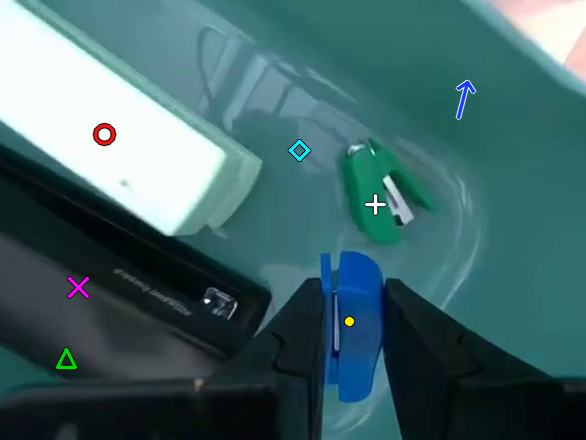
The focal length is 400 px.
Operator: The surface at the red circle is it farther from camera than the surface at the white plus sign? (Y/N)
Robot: N
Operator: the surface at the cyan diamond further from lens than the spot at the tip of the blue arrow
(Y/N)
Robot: Y
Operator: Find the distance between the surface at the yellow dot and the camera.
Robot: 9.4cm
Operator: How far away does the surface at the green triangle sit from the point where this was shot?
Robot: 11.0cm
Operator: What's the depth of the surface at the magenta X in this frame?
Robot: 10.8cm
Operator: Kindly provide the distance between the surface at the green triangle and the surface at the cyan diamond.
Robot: 10.2cm
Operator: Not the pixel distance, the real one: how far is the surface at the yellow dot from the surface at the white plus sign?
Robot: 6.4cm
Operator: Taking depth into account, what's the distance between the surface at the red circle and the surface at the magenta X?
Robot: 4.1cm
